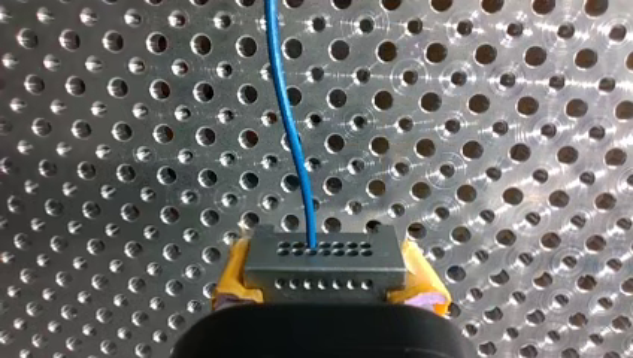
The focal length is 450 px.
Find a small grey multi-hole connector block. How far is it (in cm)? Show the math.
Position in the image: (348, 272)
Edges: (245, 264), (403, 264)
Apparent size = 403 - 245 = 158 px
Real size ≈ 4.1 cm
Distance from the camera = focal length * real size / apparent size = 450 * 4.1 / 158 = 11.7 cm
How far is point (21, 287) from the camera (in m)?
0.24
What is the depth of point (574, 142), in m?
0.19
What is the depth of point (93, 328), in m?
0.25
